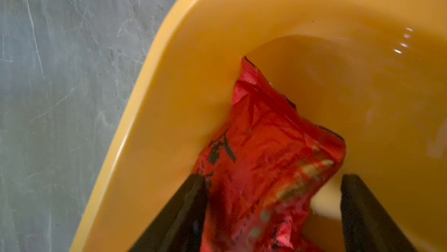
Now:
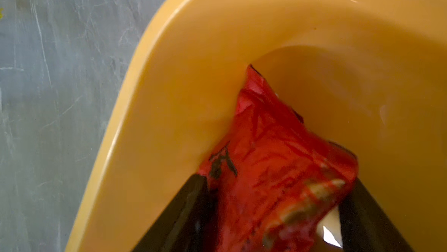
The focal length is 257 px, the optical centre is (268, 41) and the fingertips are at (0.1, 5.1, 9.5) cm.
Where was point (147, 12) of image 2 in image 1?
[148, 4]
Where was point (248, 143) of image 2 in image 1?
[245, 130]
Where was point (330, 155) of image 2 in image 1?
[320, 138]
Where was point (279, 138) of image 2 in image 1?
[274, 125]
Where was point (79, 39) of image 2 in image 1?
[75, 31]
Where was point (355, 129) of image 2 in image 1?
[344, 115]
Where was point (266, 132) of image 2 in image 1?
[262, 120]
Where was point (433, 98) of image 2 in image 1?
[415, 85]
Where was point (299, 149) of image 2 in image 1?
[292, 134]
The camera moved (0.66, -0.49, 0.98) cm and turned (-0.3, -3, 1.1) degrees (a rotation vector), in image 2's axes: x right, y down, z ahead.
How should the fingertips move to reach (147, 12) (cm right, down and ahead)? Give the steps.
Match in image 1: (148, 4)
Lens distortion: small
Corrected for the turn = (148, 4) rotated by (0.3, 3, -1.1) degrees = (163, 6)
Disparity in x = 163 - 147 = 16 px
Pixels from centre = 163 - 268 = -105 px
Depth = (focal length * move right - pixels from centre * move ahead) / disparity = (257 * 0.66 - (-105) * 0.98) / 16 = (169.62 - (-102.9)) / 16 = 272.52 / 16 = 17.0 cm
Right of the camera = (x - centre x) * depth / focal length = (147 - 268) * 17.0 / 257 = -8.0 cm
Down from the camera = (y - centre y) * depth / focal length = (12 - 41) * 17.0 / 257 = -1.9 cm
From the fingertips = (right, down, depth) - fingertips = (-8.0, -1.9, 17.0) - (0.1, 5.1, 9.5) = (-8.1, -7.0, 7.5) cm
Is that point where the fingertips would close? no
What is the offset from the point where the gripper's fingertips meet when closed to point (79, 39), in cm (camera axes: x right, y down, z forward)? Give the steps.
Match in image 1: (75, 31)
Lens distortion: small
Corrected for the turn = (75, 31) rotated by (0.3, 3, -1.1) degrees = (95, 33)
Disparity in x = 95 - 79 = 16 px
Pixels from centre = 95 - 268 = -173 px
Depth = (focal length * move right - pixels from centre * move ahead) / disparity = (257 * 0.66 - (-173) * 0.98) / 16 = (169.62 - (-169.54)) / 16 = 339.16 / 16 = 21.2 cm
Right of the camera = (x - centre x) * depth / focal length = (79 - 268) * 21.2 / 257 = -15.6 cm
Down from the camera = (y - centre y) * depth / focal length = (39 - 41) * 21.2 / 257 = -0.2 cm
From the fingertips = (right, down, depth) - fingertips = (-15.6, -0.2, 21.2) - (0.1, 5.1, 9.5) = (-15.7, -5.3, 11.7) cm
Is that point where the fingertips would close? no
